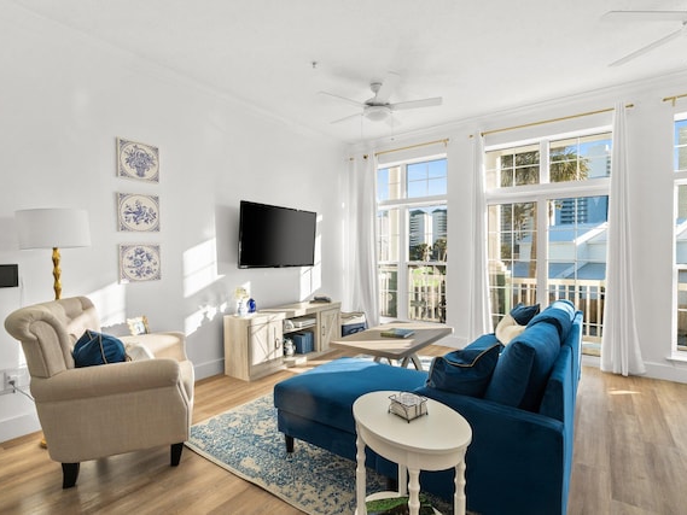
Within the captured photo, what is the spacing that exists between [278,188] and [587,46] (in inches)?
134

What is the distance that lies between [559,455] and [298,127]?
4.58m

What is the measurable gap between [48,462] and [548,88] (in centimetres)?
525

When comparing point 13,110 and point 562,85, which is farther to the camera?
point 562,85

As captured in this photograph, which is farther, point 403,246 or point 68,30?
point 403,246

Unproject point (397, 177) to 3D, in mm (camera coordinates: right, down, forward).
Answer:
(823, -1203, 5816)

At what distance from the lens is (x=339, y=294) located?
5.91 m

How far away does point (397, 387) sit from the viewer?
7.41 feet

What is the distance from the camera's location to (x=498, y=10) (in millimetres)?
2708

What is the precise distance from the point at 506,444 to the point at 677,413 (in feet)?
7.96

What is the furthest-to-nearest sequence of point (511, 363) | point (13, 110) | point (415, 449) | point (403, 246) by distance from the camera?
point (403, 246) > point (13, 110) > point (511, 363) > point (415, 449)

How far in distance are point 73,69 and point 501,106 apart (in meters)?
4.22

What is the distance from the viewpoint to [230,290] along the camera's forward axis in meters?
4.23

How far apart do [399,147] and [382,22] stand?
2.78 metres

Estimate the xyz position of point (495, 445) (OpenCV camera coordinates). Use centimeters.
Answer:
(65, 81, 165)

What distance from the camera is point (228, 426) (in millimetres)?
2842

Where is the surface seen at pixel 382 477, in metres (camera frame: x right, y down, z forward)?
(0.22, 1.24, 2.18)

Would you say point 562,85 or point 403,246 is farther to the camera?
point 403,246

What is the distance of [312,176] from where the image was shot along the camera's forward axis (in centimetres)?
534

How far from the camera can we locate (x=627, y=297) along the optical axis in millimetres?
3845

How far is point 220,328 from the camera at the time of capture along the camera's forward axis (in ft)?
13.5

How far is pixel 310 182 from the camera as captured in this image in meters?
5.32

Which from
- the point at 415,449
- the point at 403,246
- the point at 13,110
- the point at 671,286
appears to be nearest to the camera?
the point at 415,449
